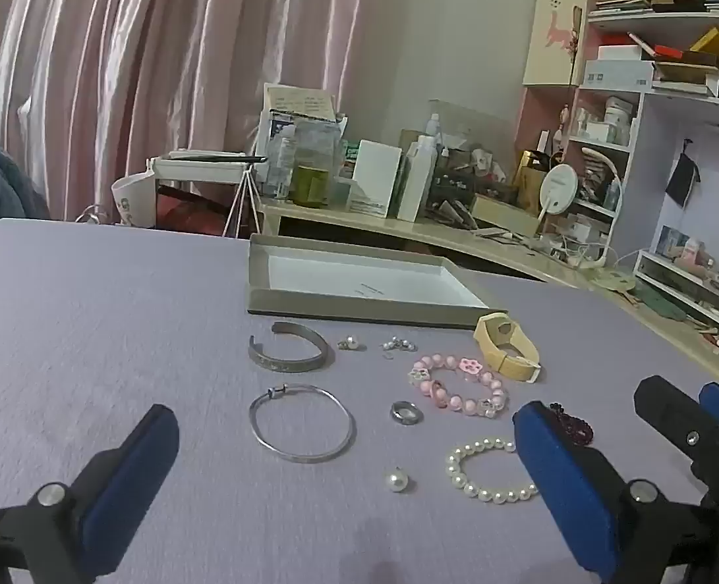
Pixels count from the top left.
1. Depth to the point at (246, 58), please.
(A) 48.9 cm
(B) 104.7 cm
(B)
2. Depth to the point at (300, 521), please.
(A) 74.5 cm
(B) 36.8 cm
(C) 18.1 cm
(C)
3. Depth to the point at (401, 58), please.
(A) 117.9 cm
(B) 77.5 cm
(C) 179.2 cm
(A)
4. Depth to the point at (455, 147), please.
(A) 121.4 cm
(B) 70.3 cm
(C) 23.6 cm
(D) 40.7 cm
(A)
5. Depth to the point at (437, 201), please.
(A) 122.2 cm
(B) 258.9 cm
(A)
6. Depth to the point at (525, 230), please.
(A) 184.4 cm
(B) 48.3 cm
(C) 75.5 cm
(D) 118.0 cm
(D)
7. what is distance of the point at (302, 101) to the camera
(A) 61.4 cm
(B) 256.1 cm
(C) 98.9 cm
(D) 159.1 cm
(C)
